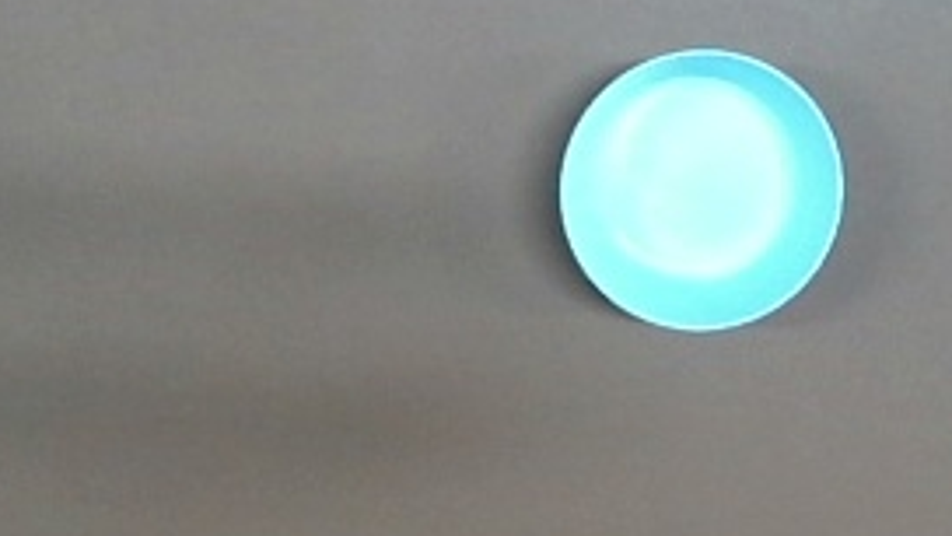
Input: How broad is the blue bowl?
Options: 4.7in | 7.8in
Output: 4.7in
